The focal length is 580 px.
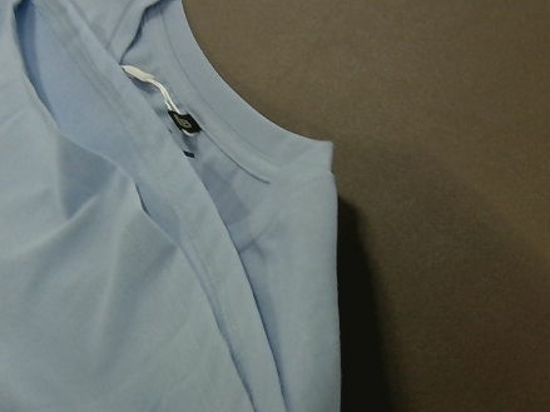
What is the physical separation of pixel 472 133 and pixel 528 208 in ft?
0.130

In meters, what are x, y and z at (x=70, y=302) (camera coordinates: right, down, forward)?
(-0.103, 0.049, 0.286)

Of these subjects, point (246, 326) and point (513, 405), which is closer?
point (513, 405)

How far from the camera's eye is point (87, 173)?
1.015 feet

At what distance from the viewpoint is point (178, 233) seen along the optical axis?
0.280 m

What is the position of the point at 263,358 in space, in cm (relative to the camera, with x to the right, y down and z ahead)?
(-0.4, 6.0, 22.6)

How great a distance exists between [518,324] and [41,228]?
0.780 feet

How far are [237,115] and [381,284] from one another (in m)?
0.115

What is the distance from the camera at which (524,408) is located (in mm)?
205

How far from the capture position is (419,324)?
22.7 centimetres

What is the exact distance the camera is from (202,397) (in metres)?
0.245

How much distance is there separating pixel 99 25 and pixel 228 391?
0.242 metres

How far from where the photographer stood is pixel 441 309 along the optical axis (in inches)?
8.93

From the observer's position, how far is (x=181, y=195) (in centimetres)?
28.7

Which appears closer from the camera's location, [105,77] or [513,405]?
[513,405]

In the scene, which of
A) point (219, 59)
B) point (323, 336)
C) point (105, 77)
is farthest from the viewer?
point (105, 77)

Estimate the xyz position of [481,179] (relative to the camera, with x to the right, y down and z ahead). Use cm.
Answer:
(8.3, -1.1, 24.0)

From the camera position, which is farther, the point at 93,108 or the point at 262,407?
the point at 93,108

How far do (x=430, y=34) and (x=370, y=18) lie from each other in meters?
0.032

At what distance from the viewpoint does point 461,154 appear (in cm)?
24.7

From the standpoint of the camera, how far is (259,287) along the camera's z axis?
0.831 ft

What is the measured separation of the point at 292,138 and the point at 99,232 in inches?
4.31

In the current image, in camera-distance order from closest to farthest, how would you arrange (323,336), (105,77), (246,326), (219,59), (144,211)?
(323,336) < (246,326) < (144,211) < (219,59) < (105,77)
